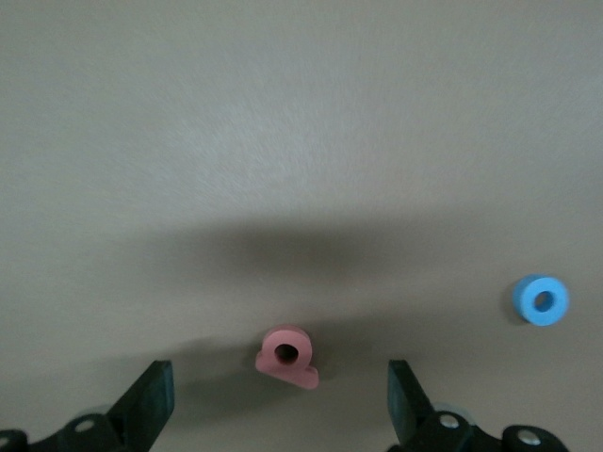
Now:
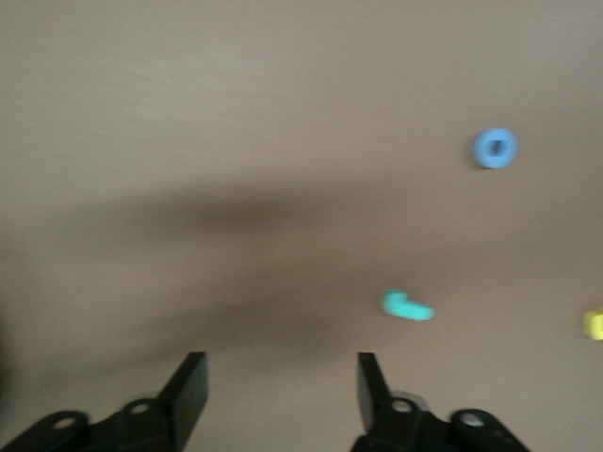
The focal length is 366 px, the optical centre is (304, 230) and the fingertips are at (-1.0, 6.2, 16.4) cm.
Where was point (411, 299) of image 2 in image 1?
out of view
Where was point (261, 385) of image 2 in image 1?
out of view
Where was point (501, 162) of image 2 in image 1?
[546, 319]
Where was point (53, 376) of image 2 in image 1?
out of view
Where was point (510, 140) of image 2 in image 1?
[560, 295]
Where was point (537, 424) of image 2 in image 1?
out of view
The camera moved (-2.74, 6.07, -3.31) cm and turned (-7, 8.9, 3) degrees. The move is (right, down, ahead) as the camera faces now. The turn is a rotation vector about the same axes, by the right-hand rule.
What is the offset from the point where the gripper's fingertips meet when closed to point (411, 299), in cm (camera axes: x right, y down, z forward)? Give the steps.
In image 1: out of view, so can't triangulate
Depth ~ 25.0 cm
Right of the camera = (x - centre x) * depth / focal length = (411 - 304) * 25.0 / 366 = 7.3 cm
Down from the camera = (y - centre y) * depth / focal length = (299 - 230) * 25.0 / 366 = 4.7 cm
Offset = (right, down, depth) - fingertips = (7.3, 4.7, 25.0) - (-1.0, 6.2, 16.4) = (8.3, -1.5, 8.6) cm
If I closed now, would that point be between the fingertips? no
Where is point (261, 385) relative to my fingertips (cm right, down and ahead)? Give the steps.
In image 1: out of view, so can't triangulate
Depth ~ 23.8 cm
Right of the camera = (x - centre x) * depth / focal length = (261 - 304) * 23.8 / 366 = -2.8 cm
Down from the camera = (y - centre y) * depth / focal length = (385 - 230) * 23.8 / 366 = 10.1 cm
Offset = (right, down, depth) - fingertips = (-2.8, 10.1, 23.8) - (-1.0, 6.2, 16.4) = (-1.8, 3.9, 7.4) cm
If I closed now, would that point be between the fingertips? no
